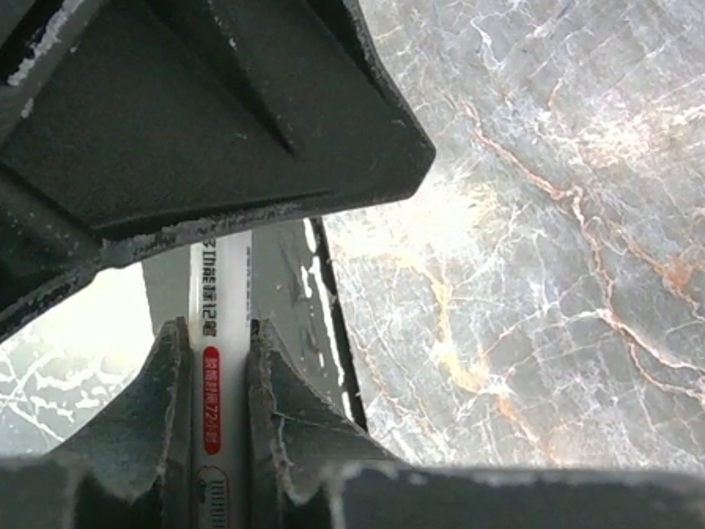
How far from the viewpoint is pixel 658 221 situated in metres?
0.272

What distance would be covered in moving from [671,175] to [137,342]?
27.9 cm

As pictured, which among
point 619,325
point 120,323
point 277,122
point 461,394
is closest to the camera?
point 277,122

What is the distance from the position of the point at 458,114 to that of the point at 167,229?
0.765 ft

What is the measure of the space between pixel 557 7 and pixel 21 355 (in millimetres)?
380

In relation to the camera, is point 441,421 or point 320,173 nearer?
point 320,173

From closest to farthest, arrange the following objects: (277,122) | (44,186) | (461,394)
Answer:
(44,186) < (277,122) < (461,394)

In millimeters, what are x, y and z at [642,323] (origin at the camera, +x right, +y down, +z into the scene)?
(105, 22, 272)

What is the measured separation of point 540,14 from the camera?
296 mm

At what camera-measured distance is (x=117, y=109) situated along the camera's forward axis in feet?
0.295

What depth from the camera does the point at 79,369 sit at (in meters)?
0.410

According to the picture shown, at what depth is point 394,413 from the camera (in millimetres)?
314

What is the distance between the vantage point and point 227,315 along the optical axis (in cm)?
12.1

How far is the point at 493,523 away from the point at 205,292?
9.8 cm

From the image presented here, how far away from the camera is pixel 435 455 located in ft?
0.999

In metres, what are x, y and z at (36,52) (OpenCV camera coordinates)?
(-0.034, -0.023, 0.069)

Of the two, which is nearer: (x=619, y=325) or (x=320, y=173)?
(x=320, y=173)

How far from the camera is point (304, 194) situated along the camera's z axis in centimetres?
11.9

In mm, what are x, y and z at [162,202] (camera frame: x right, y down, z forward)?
(-28, -9, 98)

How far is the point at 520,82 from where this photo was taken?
29.9 cm

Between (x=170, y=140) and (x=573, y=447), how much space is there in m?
0.231

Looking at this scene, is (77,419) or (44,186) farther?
(77,419)

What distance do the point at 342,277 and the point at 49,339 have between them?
220 millimetres
